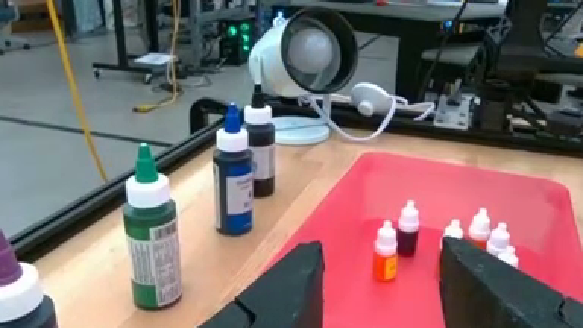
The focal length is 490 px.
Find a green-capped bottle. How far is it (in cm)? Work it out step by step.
Position in the image: (151, 207)
Opposite edges: (126, 227), (176, 224)
Apparent size = sqrt((176 - 126)^2 + (227 - 224)^2) = 50 px
True size: about 3.2 cm
Distance from the camera = focal length * true size / apparent size = 490 * 3.2 / 50 = 31.4 cm
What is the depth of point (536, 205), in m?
0.43
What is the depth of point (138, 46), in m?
3.98
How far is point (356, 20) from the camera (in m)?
1.10
